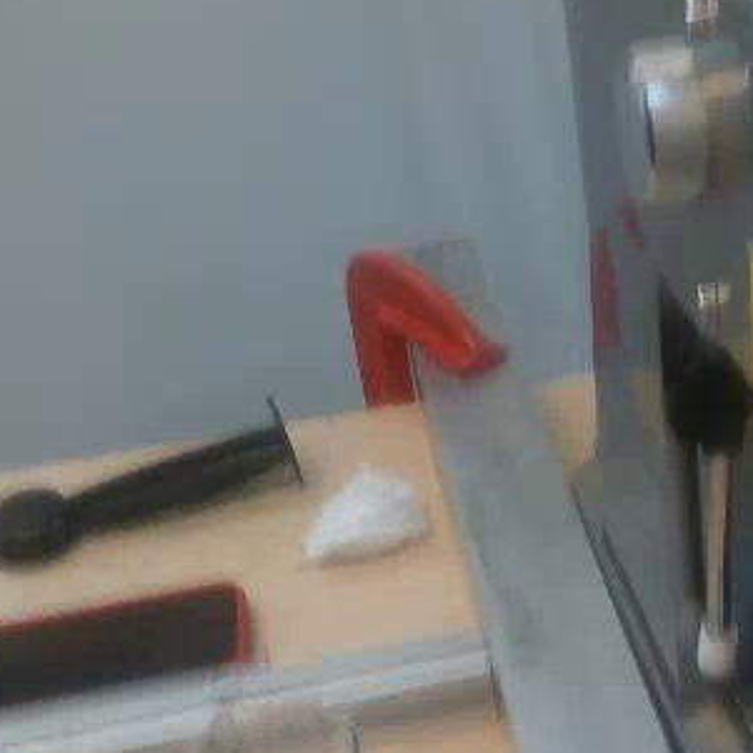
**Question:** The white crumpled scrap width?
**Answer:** Approximately 4.9 centimetres.

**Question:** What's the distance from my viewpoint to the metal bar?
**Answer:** Roughly 55.2 centimetres from the viewpoint.

